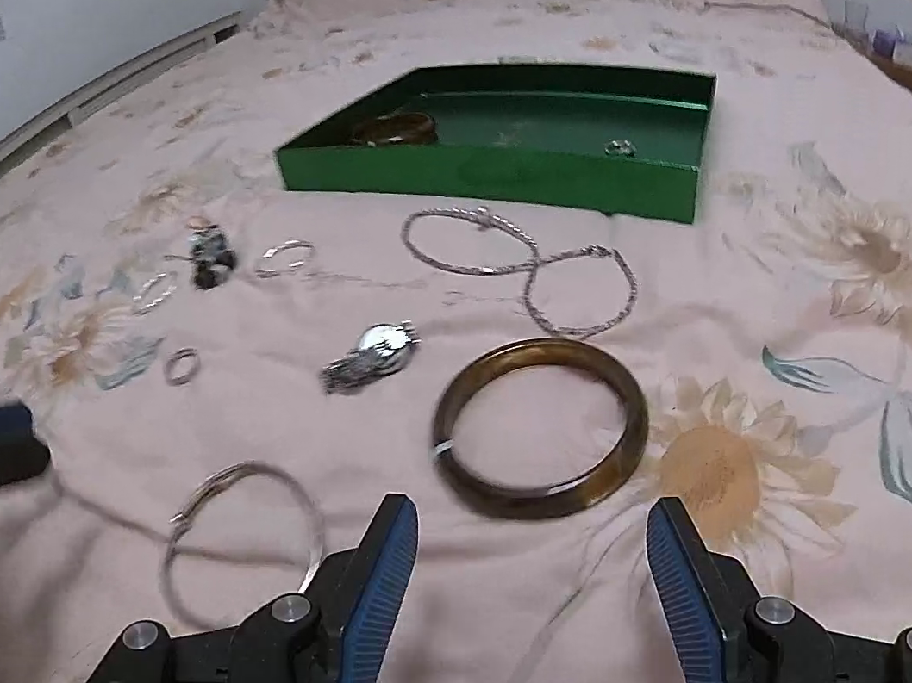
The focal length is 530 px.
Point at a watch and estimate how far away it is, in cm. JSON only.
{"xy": [373, 354], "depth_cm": 22.5}
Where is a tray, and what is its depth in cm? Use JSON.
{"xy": [494, 182], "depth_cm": 30.4}
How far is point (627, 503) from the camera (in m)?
0.163
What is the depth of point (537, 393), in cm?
20.0
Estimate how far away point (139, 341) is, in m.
0.247
